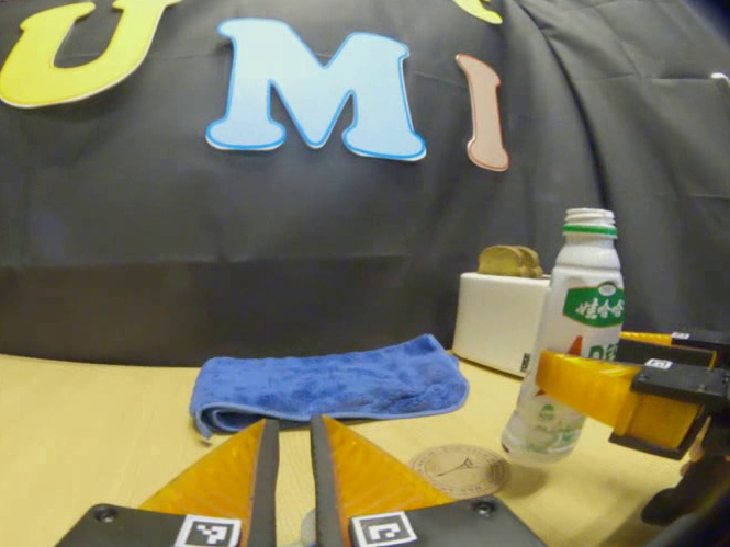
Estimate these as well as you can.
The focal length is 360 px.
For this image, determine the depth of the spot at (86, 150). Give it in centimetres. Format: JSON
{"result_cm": 42.6}
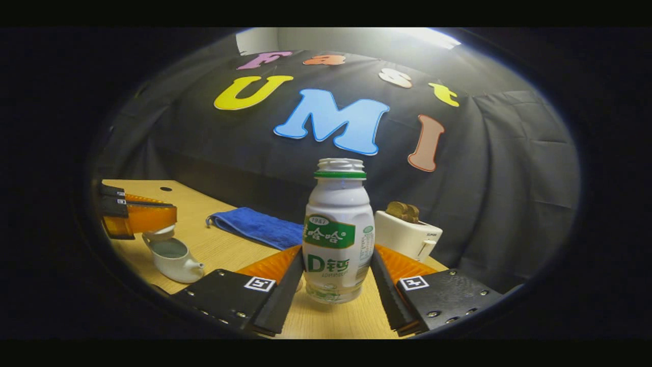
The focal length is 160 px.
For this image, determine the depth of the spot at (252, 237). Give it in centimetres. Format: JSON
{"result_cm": 30.1}
